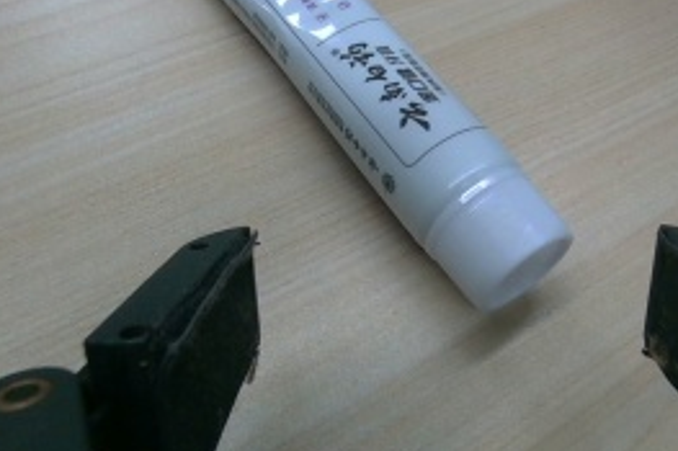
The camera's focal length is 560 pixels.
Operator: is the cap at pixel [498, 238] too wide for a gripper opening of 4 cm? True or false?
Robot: False
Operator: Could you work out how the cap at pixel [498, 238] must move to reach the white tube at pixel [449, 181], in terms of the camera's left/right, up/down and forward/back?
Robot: 1.0 cm left, 1.2 cm up, 0.4 cm forward
